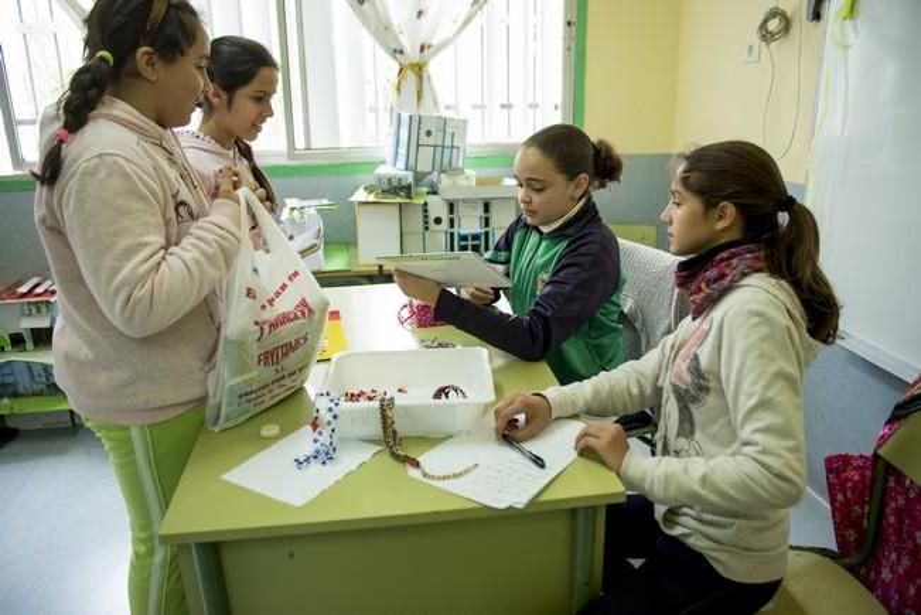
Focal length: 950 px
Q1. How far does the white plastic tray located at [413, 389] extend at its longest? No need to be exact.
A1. roughly 0.4 m

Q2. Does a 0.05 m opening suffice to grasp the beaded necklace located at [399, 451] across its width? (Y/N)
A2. Y

